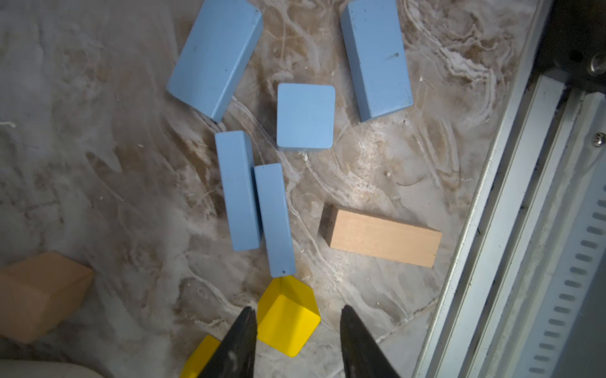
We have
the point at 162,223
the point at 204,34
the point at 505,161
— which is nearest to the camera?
the point at 204,34

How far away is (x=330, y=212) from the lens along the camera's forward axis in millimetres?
149

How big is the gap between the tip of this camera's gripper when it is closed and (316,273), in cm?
6.0

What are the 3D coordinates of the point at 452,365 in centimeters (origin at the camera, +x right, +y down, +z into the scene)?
(12.9, 13.5, 17.8)

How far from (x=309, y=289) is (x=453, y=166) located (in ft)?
0.44

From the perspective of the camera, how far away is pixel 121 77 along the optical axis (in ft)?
0.41

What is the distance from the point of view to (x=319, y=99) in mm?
108

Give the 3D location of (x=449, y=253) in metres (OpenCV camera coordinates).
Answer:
(0.115, 0.042, 0.163)

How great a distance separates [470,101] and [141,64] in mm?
214

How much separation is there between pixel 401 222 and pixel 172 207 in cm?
15.1

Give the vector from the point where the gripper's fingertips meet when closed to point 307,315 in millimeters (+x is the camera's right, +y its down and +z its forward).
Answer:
(5, 15, 29)

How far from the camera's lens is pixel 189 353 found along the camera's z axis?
0.15 m

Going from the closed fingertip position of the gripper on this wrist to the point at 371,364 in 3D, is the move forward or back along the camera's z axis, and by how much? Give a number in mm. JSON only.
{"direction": "back", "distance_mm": 33}

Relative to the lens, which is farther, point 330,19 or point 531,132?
point 531,132

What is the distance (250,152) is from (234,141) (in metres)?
0.01

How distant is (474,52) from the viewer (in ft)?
0.47

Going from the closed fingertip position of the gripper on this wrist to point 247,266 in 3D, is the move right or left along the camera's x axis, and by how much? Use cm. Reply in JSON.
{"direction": "left", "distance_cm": 3.6}

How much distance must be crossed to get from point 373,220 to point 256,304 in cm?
9.8

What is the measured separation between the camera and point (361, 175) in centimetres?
14.7

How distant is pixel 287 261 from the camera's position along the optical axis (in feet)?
0.39

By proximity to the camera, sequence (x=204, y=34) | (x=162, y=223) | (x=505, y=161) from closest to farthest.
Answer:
1. (x=204, y=34)
2. (x=162, y=223)
3. (x=505, y=161)

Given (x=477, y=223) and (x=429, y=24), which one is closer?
(x=429, y=24)

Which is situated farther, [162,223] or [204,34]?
[162,223]

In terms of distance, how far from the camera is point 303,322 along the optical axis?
124 mm

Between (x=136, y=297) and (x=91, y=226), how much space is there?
51 millimetres

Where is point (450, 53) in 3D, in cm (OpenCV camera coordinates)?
(10.1, -8.9, 14.3)

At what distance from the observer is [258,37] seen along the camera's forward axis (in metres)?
0.12
